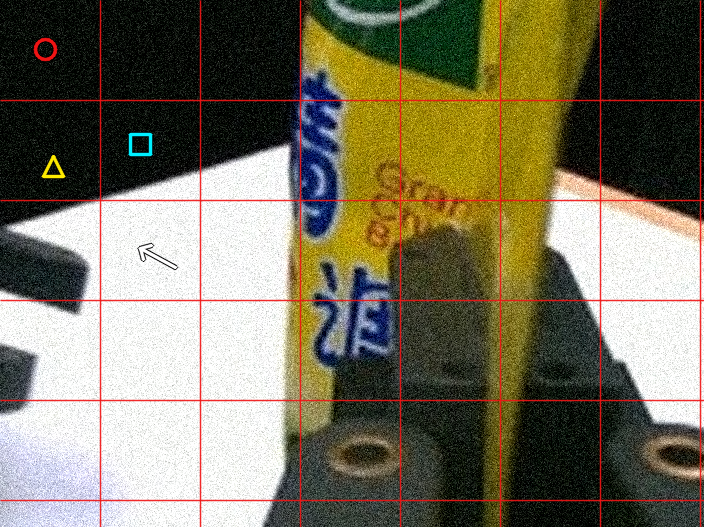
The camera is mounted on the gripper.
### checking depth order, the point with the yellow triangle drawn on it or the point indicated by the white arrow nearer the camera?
the point indicated by the white arrow

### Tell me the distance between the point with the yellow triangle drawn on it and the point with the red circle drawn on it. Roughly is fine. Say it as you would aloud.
fourteen centimetres

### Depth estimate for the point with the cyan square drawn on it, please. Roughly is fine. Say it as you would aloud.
one hundred twenty-four centimetres

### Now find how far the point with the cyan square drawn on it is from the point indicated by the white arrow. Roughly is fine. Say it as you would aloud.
sixty-seven centimetres

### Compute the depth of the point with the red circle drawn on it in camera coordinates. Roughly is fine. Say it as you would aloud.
one hundred fifteen centimetres

